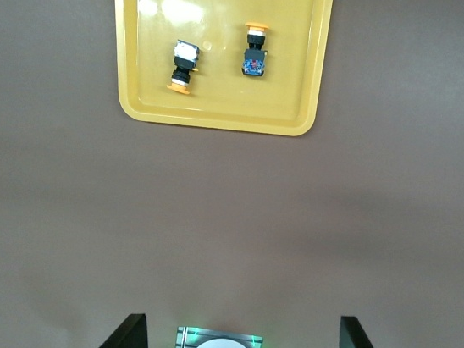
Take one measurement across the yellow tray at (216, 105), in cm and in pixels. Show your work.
Actual size ~ 33.9 cm
Opposite edges: (118, 67), (323, 67)
Size in pixels = 323 - 118 = 205 px
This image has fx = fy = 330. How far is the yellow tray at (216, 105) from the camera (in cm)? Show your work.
Distance from the camera = focal length * actual size / size in pixels = 330 * 33.9 / 205 = 54.6 cm
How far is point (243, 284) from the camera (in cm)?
71.3
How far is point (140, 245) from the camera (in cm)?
67.0
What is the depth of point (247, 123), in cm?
58.2
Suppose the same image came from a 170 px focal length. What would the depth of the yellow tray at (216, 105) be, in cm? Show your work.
Distance from the camera = focal length * actual size / size in pixels = 170 * 33.9 / 205 = 28.1 cm
